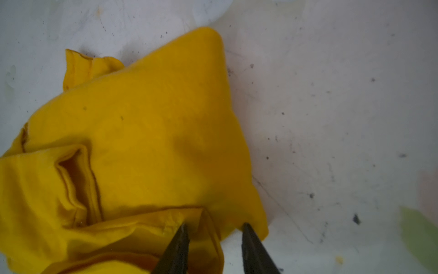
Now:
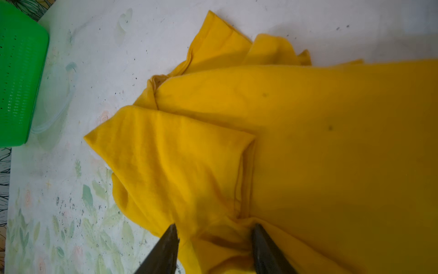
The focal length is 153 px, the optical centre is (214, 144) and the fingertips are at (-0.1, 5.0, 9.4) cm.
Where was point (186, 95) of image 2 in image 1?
[40, 130]
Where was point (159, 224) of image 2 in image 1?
[34, 264]
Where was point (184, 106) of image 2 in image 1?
[44, 141]
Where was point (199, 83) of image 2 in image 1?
[43, 116]
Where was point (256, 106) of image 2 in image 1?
[85, 120]
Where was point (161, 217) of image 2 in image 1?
[32, 256]
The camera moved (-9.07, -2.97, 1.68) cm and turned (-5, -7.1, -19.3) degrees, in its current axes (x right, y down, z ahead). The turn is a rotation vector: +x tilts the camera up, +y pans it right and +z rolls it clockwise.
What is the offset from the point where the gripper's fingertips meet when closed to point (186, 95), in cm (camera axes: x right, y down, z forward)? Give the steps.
In image 1: (40, 130)
Lens distortion: small
Corrected for the turn = (40, 130) rotated by (5, 7.1, 19.3) degrees = (89, 70)
Shift in x = 89 − 186 = -97 px
Pixels from centre = 89 − 214 = -125 px
Depth = (focal length × move right − pixels from centre × move ahead) ÷ shift = (153 × (-9.07) − (-125) × 1.68) ÷ (-97) = (-1387.71 − (-210)) ÷ (-97) = -1177.71 ÷ (-97) = 12.1 cm
Right of the camera ≈ -2.2 cm
Down from the camera ≈ -3.7 cm
From the fingertips = (right, down, depth) − fingertips = (-2.2, -3.7, 12.1) − (-0.1, 5.0, 9.4) = (-2.1, -8.7, 2.7) cm
Between the fingers? no
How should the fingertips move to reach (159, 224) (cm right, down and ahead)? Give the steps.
In image 1: (34, 264)
Lens distortion: small
Corrected for the turn = (34, 264) rotated by (5, 7.1, 19.3) degrees = (58, 180)
Shift in x = 58 − 159 = -101 px
Pixels from centre = 58 − 214 = -156 px
Depth = (focal length × move right − pixels from centre × move ahead) ÷ shift = (153 × (-9.07) − (-156) × 1.68) ÷ (-101) = (-1387.71 − (-262.08)) ÷ (-101) = -1125.63 ÷ (-101) = 11.1 cm
Right of the camera ≈ -4.0 cm
Down from the camera ≈ 5.4 cm
From the fingertips = (right, down, depth) − fingertips = (-4.0, 5.4, 11.1) − (-0.1, 5.0, 9.4) = (-3.9, 0.4, 1.7) cm
Between the fingers? maybe
